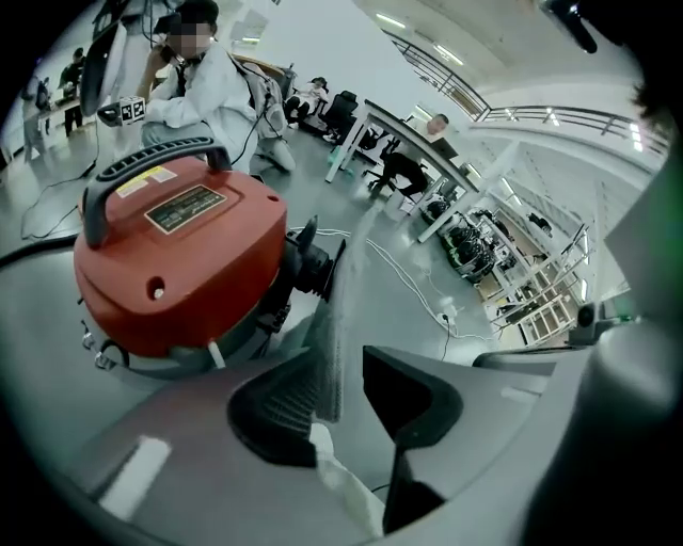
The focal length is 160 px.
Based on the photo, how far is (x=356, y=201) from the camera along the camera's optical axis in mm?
1388

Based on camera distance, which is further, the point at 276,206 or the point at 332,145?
the point at 332,145

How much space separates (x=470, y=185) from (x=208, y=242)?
1690 millimetres

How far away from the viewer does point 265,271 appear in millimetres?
124

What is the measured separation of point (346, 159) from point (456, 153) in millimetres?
1233

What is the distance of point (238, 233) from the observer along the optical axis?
0.315ft

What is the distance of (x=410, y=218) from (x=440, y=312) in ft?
4.778

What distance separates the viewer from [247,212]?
0.110 m

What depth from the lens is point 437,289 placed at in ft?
3.757

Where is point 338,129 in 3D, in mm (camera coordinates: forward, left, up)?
(2565, 40, 2789)

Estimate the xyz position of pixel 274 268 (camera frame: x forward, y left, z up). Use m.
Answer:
(0.143, 0.061, 0.003)

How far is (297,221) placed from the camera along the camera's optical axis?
32.04 inches

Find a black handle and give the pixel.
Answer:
(96, 211)

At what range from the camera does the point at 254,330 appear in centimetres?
15.9

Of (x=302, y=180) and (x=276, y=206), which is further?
(x=302, y=180)

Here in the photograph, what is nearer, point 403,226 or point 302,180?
point 302,180

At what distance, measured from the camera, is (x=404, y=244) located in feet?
4.353

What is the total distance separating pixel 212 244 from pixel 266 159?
1.452m
